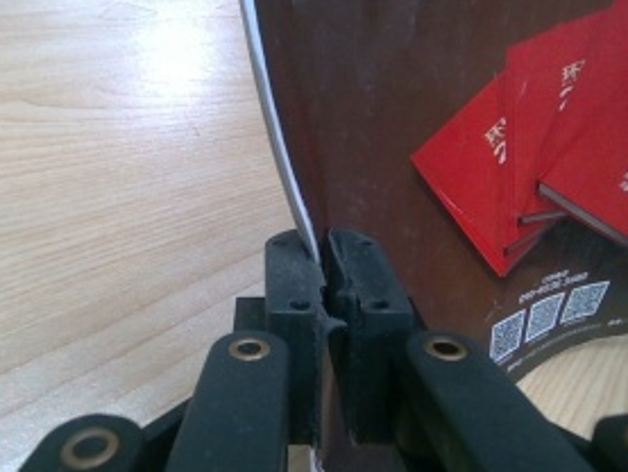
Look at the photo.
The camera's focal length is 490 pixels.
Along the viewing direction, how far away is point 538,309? 0.190 m
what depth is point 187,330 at 0.153 m
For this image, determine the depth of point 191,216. 0.181 m
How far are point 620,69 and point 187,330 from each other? 0.150 m
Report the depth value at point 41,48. 0.207 m
